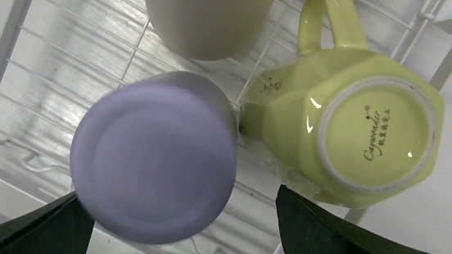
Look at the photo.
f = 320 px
Query: A person facing the same way as the camera: which side of the yellow-green mug is the tan cup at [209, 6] on for them, right or left?
Result: left
Query: Suppose I mirror this picture across its horizontal axis. Would the yellow-green mug then appear on the left or right?
Result: right
Query: Reading the picture as a north-up map, is the yellow-green mug further south than the tan cup?
Result: yes
